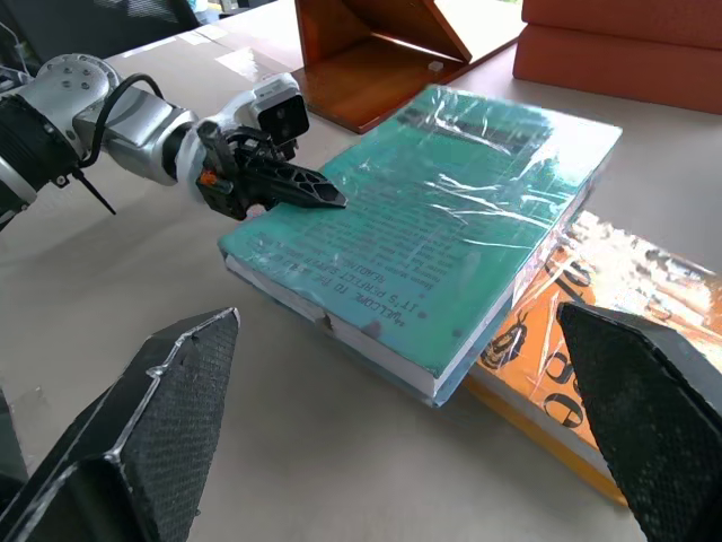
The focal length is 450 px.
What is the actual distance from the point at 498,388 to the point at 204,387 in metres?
0.181

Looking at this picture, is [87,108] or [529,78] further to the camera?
[529,78]

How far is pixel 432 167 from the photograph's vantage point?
0.948 feet

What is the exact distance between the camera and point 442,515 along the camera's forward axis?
0.209 m

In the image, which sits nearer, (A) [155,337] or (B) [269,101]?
(A) [155,337]

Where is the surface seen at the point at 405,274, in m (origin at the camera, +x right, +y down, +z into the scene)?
(0.026, 0.002, 0.228)

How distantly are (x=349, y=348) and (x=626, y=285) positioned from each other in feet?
0.543

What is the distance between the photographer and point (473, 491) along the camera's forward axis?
8.44 inches

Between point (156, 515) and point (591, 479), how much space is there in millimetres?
216

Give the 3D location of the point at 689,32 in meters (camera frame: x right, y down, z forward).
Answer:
(0.300, -0.213, 0.392)

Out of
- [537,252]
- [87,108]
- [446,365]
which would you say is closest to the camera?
[446,365]

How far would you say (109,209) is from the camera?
0.381 m

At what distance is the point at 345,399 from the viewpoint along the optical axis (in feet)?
0.822

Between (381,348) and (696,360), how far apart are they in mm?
143

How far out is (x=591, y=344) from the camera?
3.46 inches

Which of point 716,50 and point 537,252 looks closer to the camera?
point 537,252

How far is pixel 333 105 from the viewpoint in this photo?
463mm

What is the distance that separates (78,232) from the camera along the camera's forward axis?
0.371 metres

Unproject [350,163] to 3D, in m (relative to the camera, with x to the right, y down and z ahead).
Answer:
(-0.002, -0.074, 0.307)

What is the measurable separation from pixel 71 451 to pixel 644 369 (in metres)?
0.085

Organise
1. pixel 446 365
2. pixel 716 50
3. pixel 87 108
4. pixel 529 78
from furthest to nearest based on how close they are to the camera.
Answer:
1. pixel 529 78
2. pixel 716 50
3. pixel 87 108
4. pixel 446 365

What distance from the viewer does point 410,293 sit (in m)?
0.219

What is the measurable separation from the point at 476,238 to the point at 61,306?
291mm
